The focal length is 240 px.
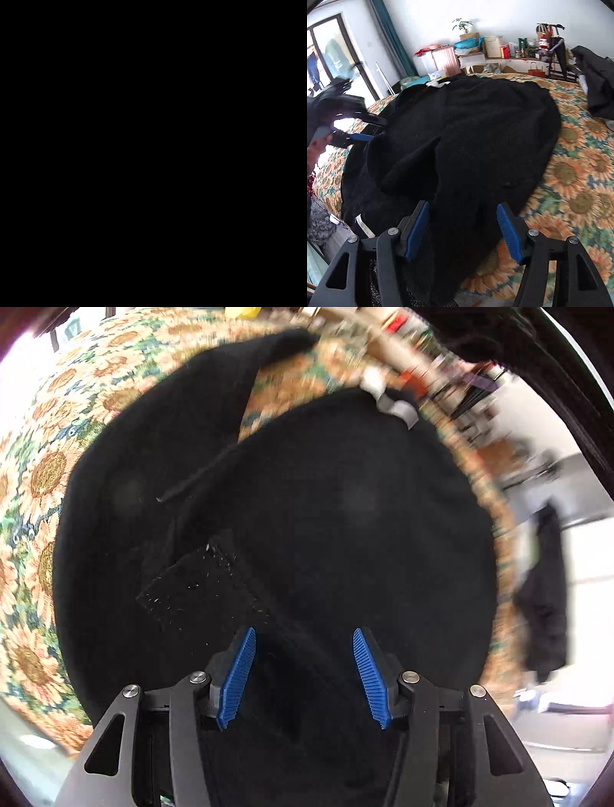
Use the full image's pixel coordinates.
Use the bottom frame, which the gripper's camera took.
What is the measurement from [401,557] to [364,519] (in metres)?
0.06

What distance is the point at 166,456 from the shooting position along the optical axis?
0.513ft

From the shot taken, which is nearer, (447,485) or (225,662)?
(225,662)

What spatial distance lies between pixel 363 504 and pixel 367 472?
0.134ft

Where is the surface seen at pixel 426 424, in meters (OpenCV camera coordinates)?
(0.196, -0.229, 0.291)

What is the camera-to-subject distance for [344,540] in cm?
21.0

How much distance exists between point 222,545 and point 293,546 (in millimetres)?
56

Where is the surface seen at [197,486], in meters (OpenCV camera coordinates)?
(-0.084, -0.064, 0.166)

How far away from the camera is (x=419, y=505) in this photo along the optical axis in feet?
0.85

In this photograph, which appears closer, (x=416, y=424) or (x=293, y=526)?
(x=293, y=526)

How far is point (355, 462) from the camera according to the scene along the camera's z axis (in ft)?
0.74

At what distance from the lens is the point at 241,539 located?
0.577ft

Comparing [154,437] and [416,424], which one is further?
[416,424]

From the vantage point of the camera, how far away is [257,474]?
0.18 metres

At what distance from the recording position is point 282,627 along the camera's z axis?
17.9 centimetres

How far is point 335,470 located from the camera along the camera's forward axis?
0.21 metres

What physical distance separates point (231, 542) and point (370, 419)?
22.5cm
